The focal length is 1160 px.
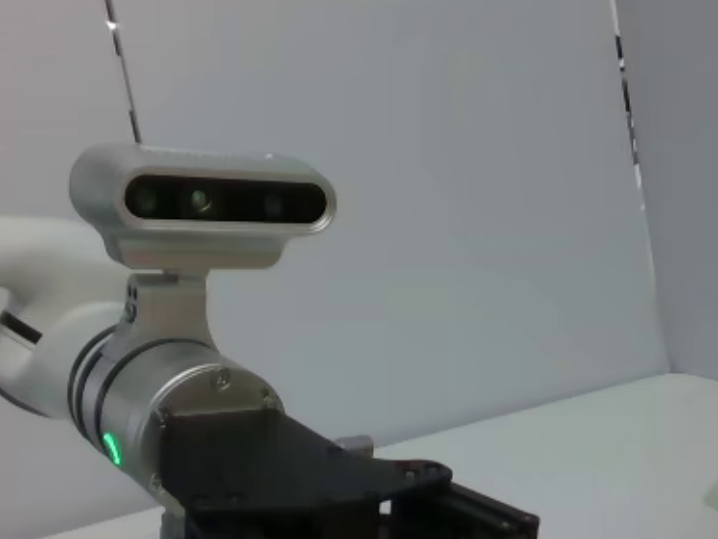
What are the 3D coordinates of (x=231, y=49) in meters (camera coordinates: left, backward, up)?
(0.094, -0.890, 0.165)

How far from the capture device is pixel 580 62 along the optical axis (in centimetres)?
95.8

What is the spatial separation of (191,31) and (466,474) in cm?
38.3

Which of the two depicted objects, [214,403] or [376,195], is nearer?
[214,403]

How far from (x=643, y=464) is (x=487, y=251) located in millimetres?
255

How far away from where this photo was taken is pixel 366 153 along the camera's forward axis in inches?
36.15

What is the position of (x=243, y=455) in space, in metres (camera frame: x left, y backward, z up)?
(0.039, -0.396, -0.063)

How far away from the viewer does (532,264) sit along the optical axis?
95.8 cm

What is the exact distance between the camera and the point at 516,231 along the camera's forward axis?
0.953m

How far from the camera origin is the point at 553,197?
95.9 cm

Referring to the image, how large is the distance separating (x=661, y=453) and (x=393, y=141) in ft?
1.059

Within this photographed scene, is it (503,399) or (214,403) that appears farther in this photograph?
(503,399)

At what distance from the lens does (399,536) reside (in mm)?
375

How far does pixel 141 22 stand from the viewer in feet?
2.868

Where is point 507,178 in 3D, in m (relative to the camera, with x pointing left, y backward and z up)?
(-0.121, -0.948, 0.075)

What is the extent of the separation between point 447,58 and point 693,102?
19.7 cm

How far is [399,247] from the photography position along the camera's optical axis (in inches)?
36.57

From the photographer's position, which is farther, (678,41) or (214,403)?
(678,41)

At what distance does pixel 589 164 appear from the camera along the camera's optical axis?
3.169 feet

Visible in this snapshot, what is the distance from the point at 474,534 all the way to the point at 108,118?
581 millimetres

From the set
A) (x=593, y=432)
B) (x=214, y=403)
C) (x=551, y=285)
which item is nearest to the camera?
(x=214, y=403)

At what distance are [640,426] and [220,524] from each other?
0.558 metres

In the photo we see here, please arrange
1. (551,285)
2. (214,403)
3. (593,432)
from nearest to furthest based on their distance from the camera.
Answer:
1. (214,403)
2. (593,432)
3. (551,285)
